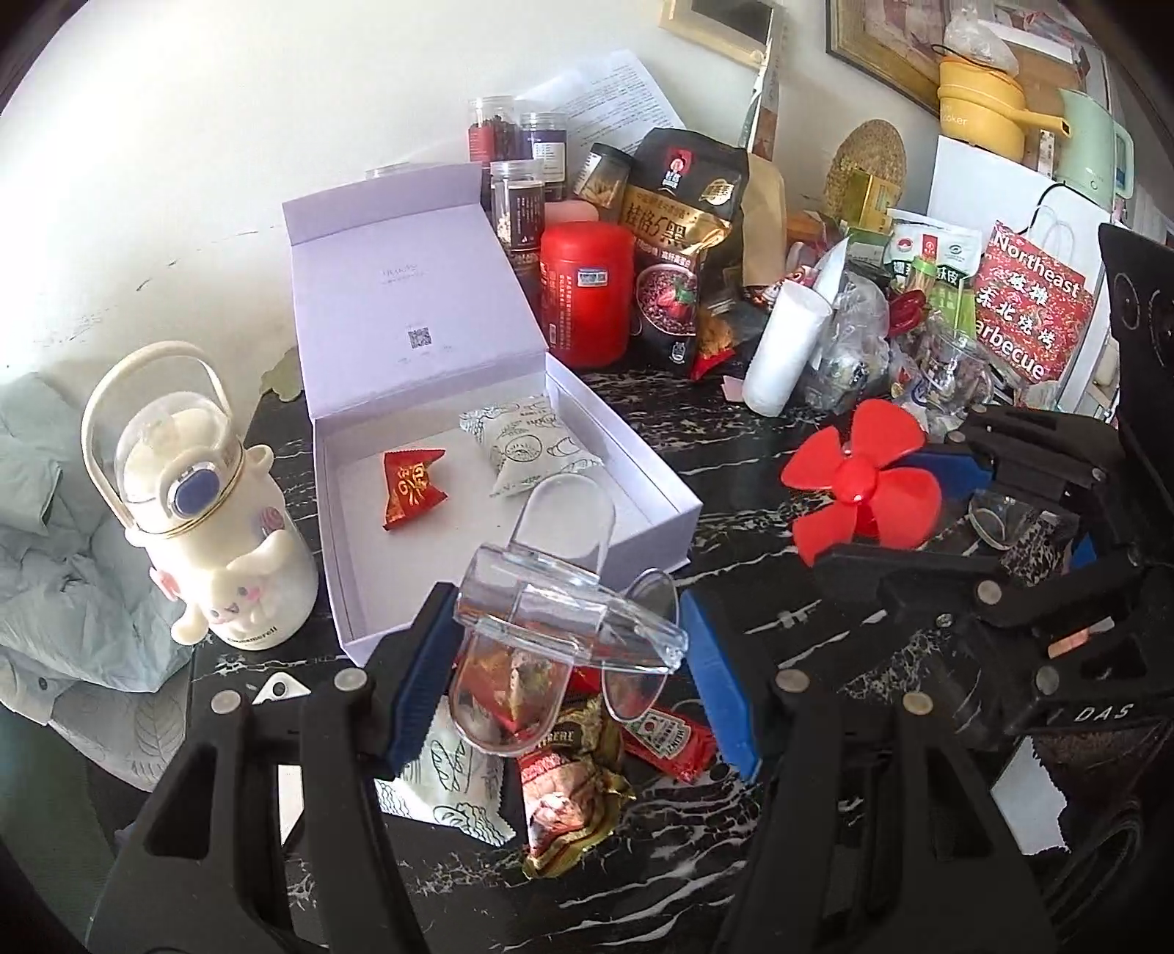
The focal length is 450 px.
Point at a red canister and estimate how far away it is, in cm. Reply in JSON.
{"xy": [585, 256], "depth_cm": 41.1}
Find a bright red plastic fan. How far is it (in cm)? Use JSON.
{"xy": [894, 505], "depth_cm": 9.8}
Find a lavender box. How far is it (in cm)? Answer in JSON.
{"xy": [413, 319], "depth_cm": 38.2}
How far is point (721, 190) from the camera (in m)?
0.362
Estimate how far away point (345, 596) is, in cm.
24.0
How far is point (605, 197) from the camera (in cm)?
49.3
